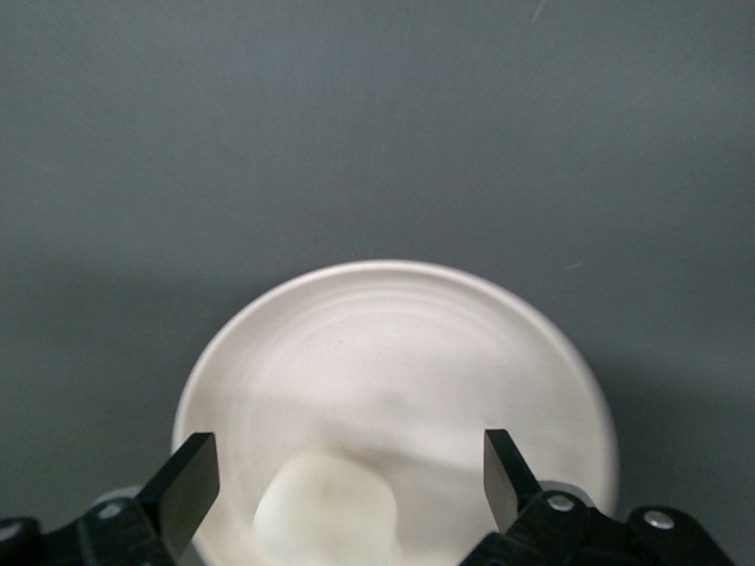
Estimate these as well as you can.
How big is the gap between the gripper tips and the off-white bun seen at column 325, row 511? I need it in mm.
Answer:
approx. 71 millimetres
